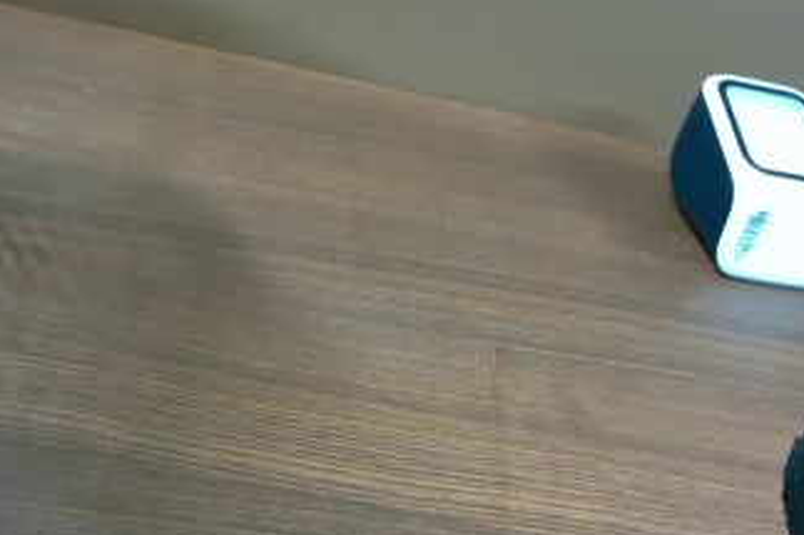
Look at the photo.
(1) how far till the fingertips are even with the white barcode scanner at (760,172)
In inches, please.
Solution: 14.1 in
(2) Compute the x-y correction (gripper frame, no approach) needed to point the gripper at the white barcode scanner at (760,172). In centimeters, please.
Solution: 22.3 cm right and 13.0 cm down
